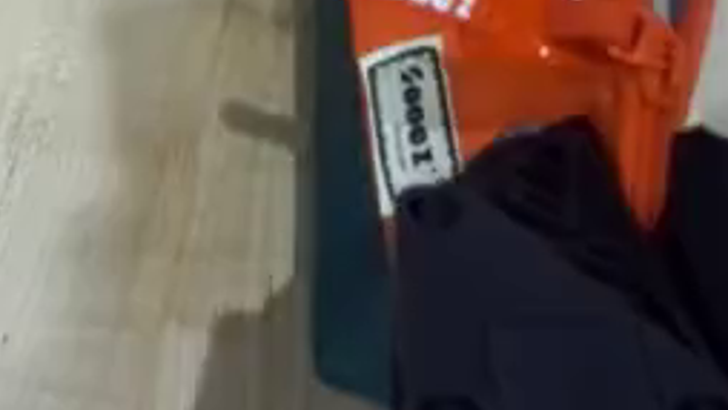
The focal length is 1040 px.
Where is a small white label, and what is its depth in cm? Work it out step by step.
Pixel: (399, 70)
Edge pixels: (371, 132), (451, 120)
Apparent span = sqrt((451 - 371)^2 + (132 - 120)^2) = 81 px
Real span: about 1.6 cm
Distance from the camera = focal length * real span / apparent span = 1040 * 1.6 / 81 = 20.5 cm
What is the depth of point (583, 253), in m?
0.157
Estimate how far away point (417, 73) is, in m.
0.199
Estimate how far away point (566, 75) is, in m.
0.187
